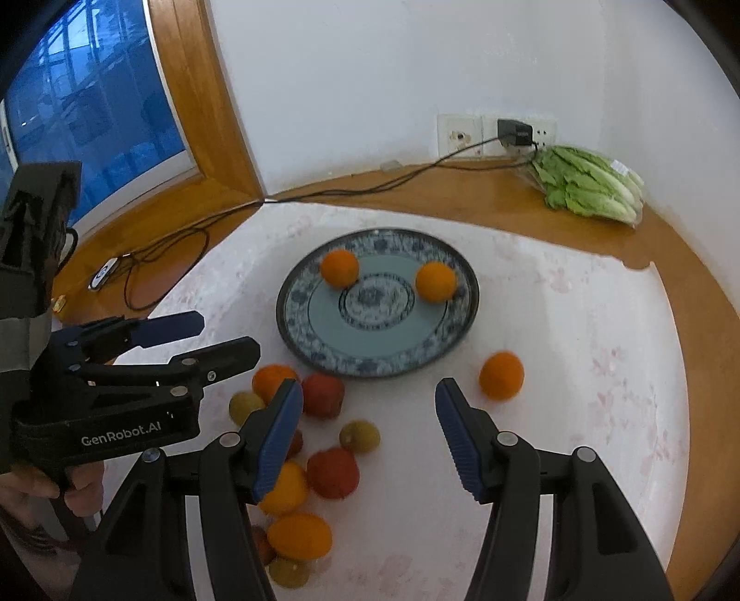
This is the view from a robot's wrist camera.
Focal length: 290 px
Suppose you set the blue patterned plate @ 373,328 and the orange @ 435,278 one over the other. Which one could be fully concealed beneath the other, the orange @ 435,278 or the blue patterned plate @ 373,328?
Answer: The orange
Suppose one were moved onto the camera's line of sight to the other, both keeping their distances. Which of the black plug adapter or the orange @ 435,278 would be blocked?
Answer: The black plug adapter
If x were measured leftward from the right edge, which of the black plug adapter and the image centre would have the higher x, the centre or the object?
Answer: The centre
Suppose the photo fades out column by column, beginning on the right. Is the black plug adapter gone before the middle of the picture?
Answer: Yes
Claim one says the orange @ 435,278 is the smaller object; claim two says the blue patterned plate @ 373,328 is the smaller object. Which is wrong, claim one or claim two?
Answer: Claim two
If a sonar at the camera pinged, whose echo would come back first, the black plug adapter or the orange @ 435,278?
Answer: The orange
